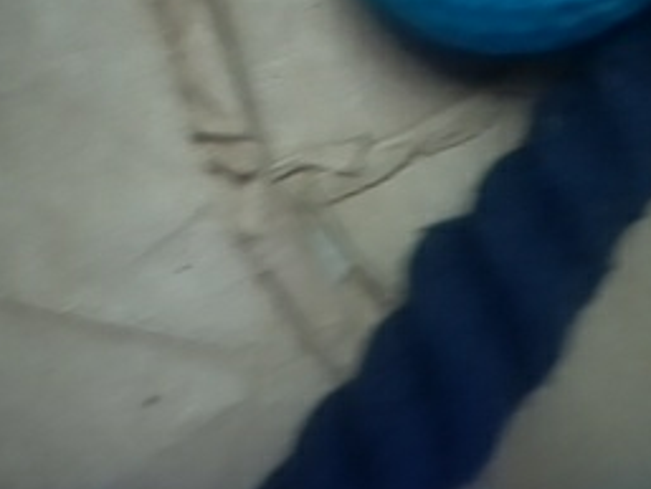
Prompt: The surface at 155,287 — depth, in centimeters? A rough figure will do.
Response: Its depth is about 10 cm.

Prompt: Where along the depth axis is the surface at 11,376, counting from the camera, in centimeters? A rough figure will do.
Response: The camera is 10 cm from the surface at 11,376.

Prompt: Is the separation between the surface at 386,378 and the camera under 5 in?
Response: yes

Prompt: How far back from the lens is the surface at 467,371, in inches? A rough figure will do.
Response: Roughly 4 in.

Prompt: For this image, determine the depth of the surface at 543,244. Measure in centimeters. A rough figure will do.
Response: About 10 cm from the camera.

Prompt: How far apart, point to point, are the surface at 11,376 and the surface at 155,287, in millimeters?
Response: That's roughly 21 mm.

